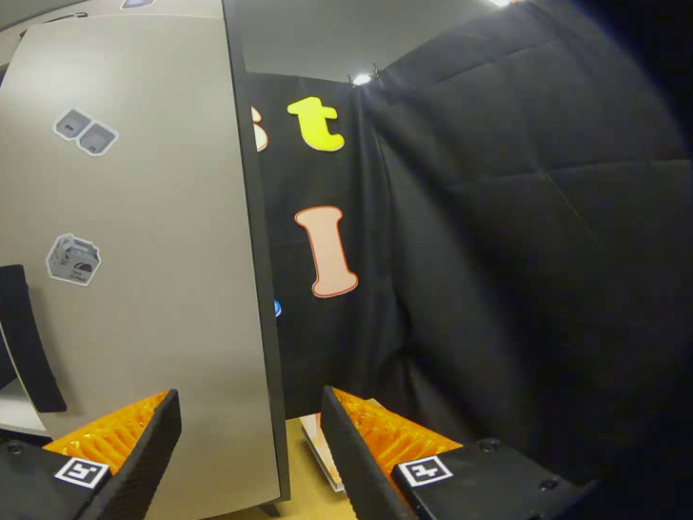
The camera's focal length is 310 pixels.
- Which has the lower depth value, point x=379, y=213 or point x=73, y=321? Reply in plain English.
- Closer: point x=73, y=321
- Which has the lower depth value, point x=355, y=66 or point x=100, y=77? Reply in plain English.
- Closer: point x=100, y=77
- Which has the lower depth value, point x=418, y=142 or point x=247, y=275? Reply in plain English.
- Closer: point x=247, y=275
